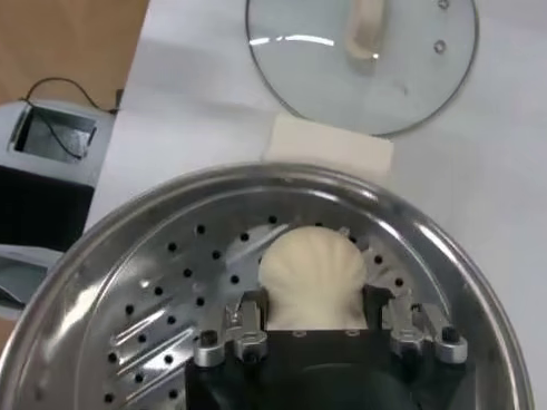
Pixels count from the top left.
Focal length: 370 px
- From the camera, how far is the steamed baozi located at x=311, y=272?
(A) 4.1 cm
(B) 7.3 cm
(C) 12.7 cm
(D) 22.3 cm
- (D)
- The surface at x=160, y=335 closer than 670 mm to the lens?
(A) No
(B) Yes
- (B)
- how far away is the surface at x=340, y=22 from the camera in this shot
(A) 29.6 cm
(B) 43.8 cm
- (B)
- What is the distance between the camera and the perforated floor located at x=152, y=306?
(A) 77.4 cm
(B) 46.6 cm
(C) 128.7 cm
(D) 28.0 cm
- (D)
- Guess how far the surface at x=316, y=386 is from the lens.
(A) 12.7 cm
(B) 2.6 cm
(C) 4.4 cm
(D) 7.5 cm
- (A)
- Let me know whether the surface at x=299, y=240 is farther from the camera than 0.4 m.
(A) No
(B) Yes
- (A)
